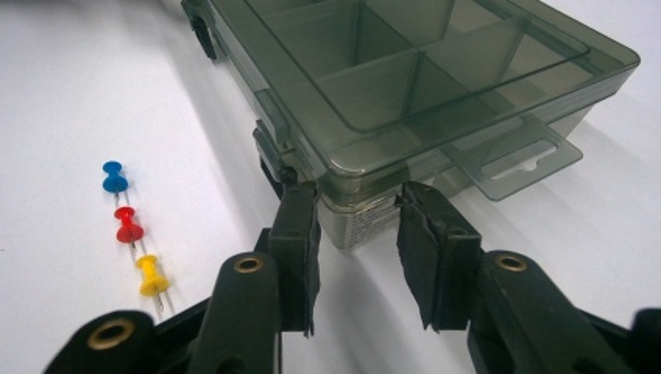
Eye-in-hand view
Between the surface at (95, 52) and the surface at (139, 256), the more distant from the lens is the surface at (95, 52).
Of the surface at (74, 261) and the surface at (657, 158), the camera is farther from the surface at (657, 158).
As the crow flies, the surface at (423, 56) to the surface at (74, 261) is 15.2 centimeters.
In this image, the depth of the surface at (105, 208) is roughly 14.1 centimeters.
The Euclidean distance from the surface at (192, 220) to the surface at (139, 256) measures 2.3 centimeters.
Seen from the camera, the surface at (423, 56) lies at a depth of 12.5 centimeters.
